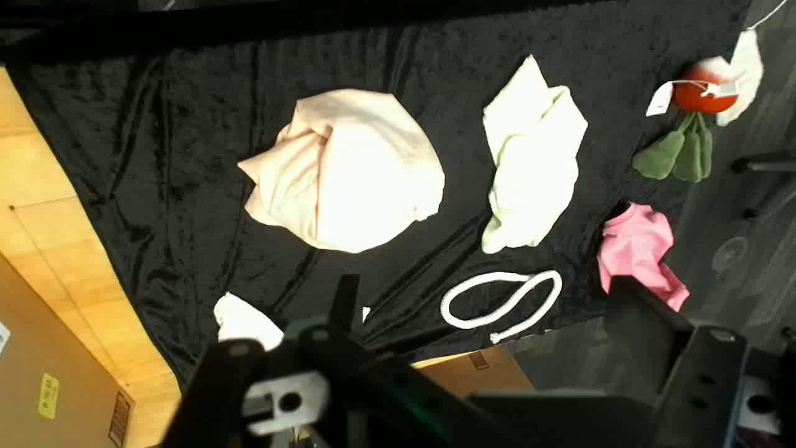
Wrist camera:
### I need the width of the peach cloth located at (346, 176). Report lengths in cm. Leave out the unit.
23.7

### Which object, the black cover located at (150, 119) or the white cloth located at (535, 122), has more distance to the camera?
white cloth

### Which one is farther, camera-wise: the white paper tag located at (661, 98) or the pink cloth located at (637, 234)?
pink cloth

